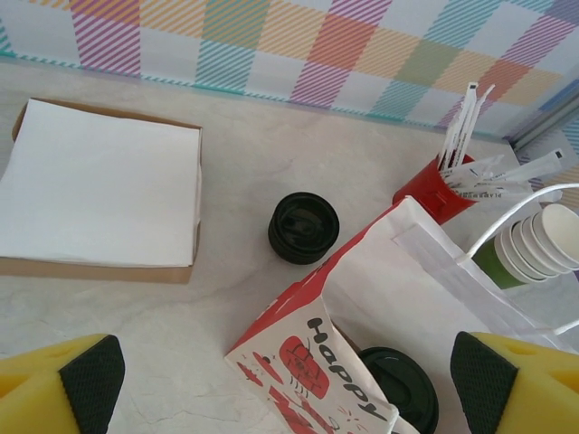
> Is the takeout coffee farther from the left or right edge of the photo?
left
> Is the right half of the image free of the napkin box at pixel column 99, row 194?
yes
